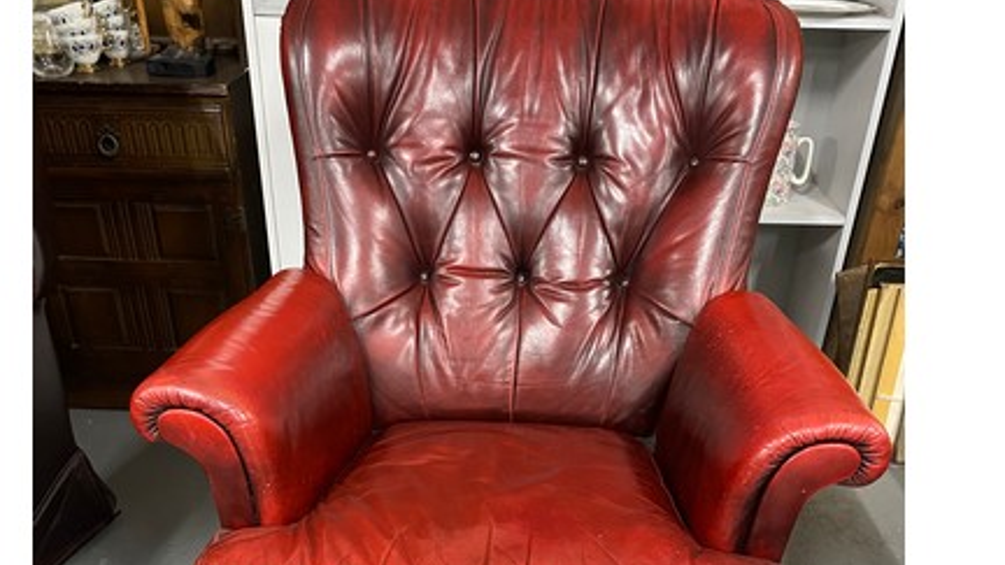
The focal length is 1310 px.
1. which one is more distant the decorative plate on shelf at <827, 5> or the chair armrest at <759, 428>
The decorative plate on shelf
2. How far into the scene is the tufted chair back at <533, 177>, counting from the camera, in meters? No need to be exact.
1.71 m
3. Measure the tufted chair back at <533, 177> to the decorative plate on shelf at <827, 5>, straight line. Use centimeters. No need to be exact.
71 cm
